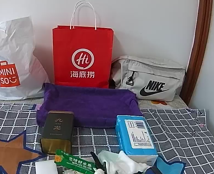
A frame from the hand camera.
is the red paper bag at <82, 57> closer than 120 cm to the camera
True or false?
Answer: true
The checked cloth at <187, 138> vs the dark tin at <57, 132>: is the first one farther from the camera? True or false?
Answer: true
How do the folded purple towel at <90, 105> and the green sachet at <75, 162> compare, which is closer to the camera?
Answer: the green sachet
Checking: how far is the spot at pixel <4, 98> from my camera right now?
Answer: around 58.1 cm
What is the direct line distance between the red paper bag at <82, 57> and the dark tin at <57, 132>?
Answer: around 33.5 cm
